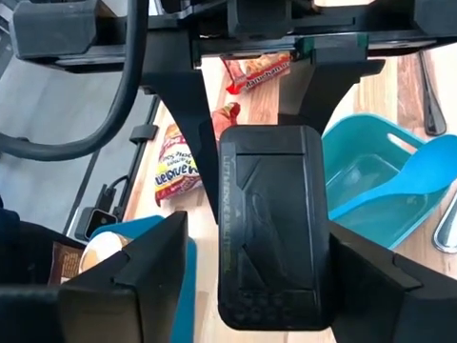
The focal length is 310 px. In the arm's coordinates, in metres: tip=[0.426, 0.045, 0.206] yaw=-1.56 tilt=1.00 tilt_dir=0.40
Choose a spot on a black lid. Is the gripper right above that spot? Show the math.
Black lid: pixel (273, 219)
Where the gripper would land: (356, 302)
Offset right in the image ≈ 0.017 m, ignoring height (the point only appears left of the landing spot because of the viewpoint)
Offset up in the image ≈ -0.008 m, ignoring height (the point only appears above the landing spot because of the viewpoint)
Image right, in the arm's axes = (cos(yaw), sin(yaw)) = (cos(-1.56), sin(-1.56)) = (0.011, -1.000)
Image up, in the arm's axes = (-sin(yaw), cos(yaw)) = (1.000, 0.011)
Move = offset right × image right + offset up × image up = 0.017 × (0.011, -1.000) + (-0.008) × (1.000, 0.011) = (-0.008, -0.017) m
Goal = tip + move = (0.426, 0.045) + (-0.008, -0.017) = (0.418, 0.028) m
Length of the move = √((-0.008)² + (-0.017)²) = 0.019 m
Lined up (within 0.02 m)? 0.019 < 0.02, so yes
